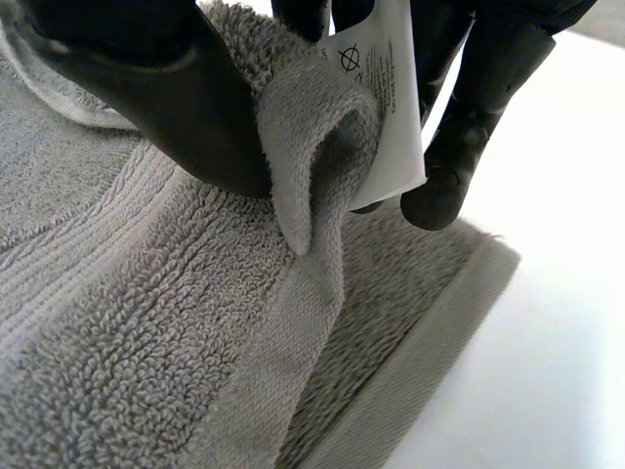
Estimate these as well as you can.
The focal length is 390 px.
[INFO] the surface at (548, 119) depth value: 30 centimetres
[INFO] the surface at (472, 405) vs the surface at (524, 295) farther: the surface at (524, 295)
[INFO] distance from camera to the surface at (517, 165): 25 centimetres
[INFO] depth at the surface at (613, 295): 18 centimetres
[INFO] the surface at (483, 228) z-depth: 20 centimetres
[INFO] range to the surface at (548, 372): 15 centimetres
[INFO] distance from the surface at (613, 295) to the surface at (483, 228): 7 centimetres
